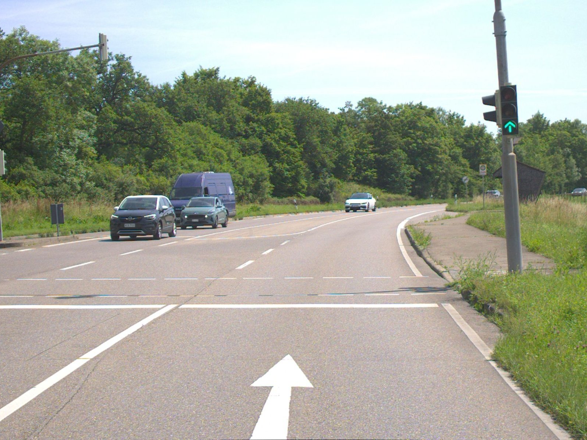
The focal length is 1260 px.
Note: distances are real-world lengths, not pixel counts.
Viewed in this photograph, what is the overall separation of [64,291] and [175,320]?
524 centimetres

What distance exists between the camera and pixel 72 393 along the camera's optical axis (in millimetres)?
9626

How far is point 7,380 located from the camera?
10.5 meters

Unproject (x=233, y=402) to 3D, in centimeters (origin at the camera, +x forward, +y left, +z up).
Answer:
(920, 44, -133)

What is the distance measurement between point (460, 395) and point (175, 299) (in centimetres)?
912

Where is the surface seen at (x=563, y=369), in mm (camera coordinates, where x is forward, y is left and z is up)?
(9519, -2048, -1129)

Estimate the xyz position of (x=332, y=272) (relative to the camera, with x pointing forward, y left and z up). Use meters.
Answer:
(24.23, -0.74, -1.00)

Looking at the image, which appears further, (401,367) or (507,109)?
(507,109)

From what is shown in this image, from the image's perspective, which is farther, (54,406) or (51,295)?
(51,295)

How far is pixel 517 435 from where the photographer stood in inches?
317

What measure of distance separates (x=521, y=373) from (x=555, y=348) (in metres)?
0.51

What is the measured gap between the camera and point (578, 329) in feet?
38.0

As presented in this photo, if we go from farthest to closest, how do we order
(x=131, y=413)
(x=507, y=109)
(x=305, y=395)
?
(x=507, y=109)
(x=305, y=395)
(x=131, y=413)

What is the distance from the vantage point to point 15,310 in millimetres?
16615

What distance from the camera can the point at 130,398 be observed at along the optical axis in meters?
9.38

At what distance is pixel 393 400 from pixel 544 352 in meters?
1.85

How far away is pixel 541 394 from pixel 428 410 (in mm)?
1029

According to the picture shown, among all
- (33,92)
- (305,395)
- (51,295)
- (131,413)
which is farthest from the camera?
(33,92)

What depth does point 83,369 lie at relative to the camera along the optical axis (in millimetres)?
10920

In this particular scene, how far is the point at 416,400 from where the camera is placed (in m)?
9.36

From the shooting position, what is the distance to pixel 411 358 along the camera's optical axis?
11.8m

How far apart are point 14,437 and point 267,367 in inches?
135
